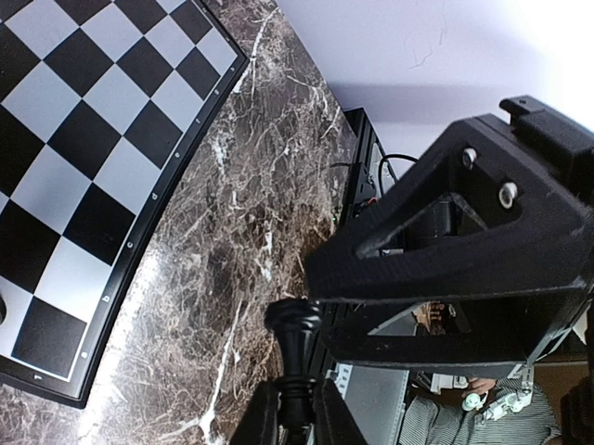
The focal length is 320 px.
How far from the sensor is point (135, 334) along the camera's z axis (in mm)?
169

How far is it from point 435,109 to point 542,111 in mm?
450

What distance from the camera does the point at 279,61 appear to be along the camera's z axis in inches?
12.46

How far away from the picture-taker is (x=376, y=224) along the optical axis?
0.095 metres

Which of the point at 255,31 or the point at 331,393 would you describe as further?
the point at 255,31

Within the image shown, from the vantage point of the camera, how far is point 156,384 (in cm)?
17.5

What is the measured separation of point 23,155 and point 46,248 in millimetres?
45

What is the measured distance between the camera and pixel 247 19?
0.273 meters

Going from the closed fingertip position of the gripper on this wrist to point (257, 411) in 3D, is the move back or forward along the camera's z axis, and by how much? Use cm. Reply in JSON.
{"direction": "back", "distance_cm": 2.3}

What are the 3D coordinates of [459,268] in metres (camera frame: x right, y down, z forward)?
(0.043, 0.011, 0.072)

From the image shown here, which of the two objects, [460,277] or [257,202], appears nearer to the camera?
[460,277]

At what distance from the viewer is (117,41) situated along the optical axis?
0.146m

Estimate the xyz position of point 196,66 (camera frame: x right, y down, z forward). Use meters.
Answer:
(-0.065, -0.110, 0.199)

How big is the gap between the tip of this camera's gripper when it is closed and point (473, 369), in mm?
73

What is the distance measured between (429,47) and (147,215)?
17.00 inches

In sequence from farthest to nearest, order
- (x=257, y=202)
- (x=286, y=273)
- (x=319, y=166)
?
(x=319, y=166), (x=286, y=273), (x=257, y=202)

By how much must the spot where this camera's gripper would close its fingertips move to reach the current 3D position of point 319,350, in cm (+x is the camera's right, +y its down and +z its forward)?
(3.2, 9.0, 24.9)

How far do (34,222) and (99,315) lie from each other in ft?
0.185

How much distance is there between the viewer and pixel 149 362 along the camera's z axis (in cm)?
17.3

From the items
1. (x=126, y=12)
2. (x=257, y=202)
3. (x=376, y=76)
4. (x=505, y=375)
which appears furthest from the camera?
(x=376, y=76)

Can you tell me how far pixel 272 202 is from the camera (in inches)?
11.43

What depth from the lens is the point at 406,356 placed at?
10.5cm

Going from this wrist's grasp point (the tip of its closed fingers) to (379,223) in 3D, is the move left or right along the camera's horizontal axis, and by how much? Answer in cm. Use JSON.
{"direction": "right", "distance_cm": 2.5}

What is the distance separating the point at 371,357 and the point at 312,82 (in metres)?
0.349

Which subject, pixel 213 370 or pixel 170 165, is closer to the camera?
pixel 170 165

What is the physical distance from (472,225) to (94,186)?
0.177m

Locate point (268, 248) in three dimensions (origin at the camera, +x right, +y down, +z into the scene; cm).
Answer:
(-1.8, 2.2, 28.1)
